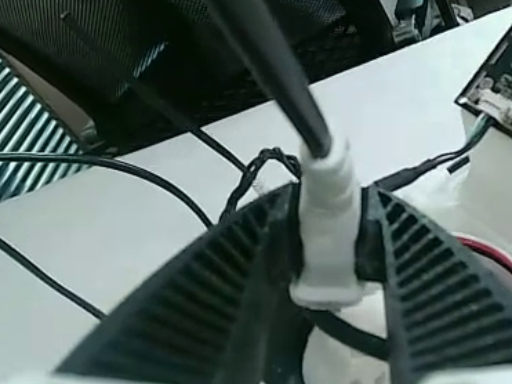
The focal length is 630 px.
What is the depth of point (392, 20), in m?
0.711
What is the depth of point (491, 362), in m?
0.083
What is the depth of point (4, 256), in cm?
51.0
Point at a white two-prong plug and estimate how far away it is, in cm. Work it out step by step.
Pixel: (329, 195)
Opposite edges: (298, 218), (360, 218)
Apparent span = 360 − 298 = 62 px
Real span ≈ 1.2 cm
Distance from the camera = focal length × real span / apparent span = 630 × 1.2 / 62 = 12.2 cm
